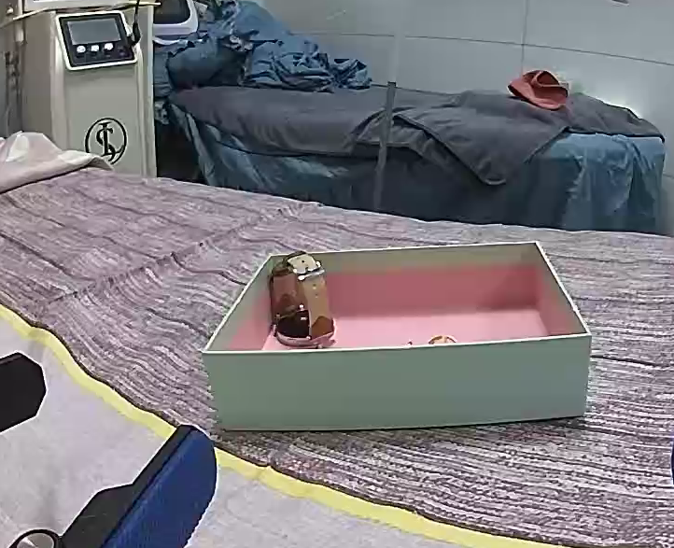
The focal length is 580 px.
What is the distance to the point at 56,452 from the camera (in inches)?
10.82

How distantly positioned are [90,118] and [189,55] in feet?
2.026

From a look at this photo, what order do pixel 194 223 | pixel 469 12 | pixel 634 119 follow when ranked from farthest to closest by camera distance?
pixel 469 12 → pixel 634 119 → pixel 194 223

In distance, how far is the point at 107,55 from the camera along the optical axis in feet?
4.741

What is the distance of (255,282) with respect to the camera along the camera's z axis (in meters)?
0.386

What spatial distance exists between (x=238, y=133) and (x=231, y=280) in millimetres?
1252

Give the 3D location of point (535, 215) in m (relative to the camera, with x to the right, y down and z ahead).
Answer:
(0.356, -0.107, 0.987)

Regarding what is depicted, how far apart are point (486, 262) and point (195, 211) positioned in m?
0.387

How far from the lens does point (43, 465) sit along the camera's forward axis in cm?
26.2

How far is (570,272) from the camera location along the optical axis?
45.5 centimetres

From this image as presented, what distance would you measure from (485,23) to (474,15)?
61 mm

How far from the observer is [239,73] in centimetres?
202.7

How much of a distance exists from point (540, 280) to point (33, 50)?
5.104ft

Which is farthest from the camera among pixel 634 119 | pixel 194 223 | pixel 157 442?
pixel 634 119

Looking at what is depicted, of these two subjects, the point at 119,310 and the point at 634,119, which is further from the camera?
the point at 634,119

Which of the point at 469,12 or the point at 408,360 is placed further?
the point at 469,12

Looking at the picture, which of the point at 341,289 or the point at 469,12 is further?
the point at 469,12

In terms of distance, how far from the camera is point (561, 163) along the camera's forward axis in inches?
37.21

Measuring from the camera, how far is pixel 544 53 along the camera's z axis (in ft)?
5.087

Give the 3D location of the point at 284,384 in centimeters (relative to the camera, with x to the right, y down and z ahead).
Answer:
(-2.8, 5.6, 29.0)

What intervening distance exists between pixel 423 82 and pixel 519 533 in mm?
1970

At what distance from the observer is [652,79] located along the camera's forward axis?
50.40 inches

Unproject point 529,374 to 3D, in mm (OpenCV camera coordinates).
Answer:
(94, 51, 270)
